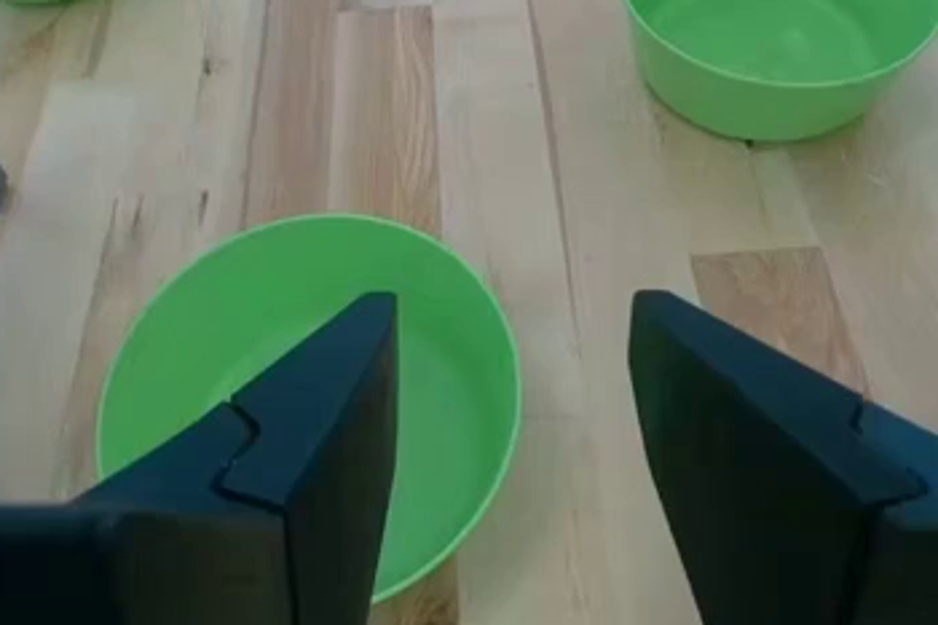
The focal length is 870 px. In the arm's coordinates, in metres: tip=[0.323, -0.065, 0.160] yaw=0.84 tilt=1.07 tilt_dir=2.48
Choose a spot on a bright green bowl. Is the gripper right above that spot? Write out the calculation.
Bright green bowl: at (448, 376)
Going straight down, the gripper lands: below the image
Gap right in the image ~ -0.029 m
Gap up in the image ~ 0.083 m
Image right, in the arm's axes = (cos(yaw), sin(yaw)) = (cos(0.84), sin(0.84)) = (0.667, 0.745)
Image up, in the arm's axes = (-sin(yaw), cos(yaw)) = (-0.745, 0.667)
Move = gap right * image right + gap up * image up = -0.029 * (0.667, 0.745) + 0.083 * (-0.745, 0.667) = (-0.081, 0.034) m
Goal = tip + move = (0.323, -0.065) + (-0.081, 0.034) = (0.242, -0.031) m
Length of the move = sqrt((-0.081)**2 + 0.034**2) = 0.088 m
Lined up (within 0.02 m)? 0.088 >= 0.02, so no
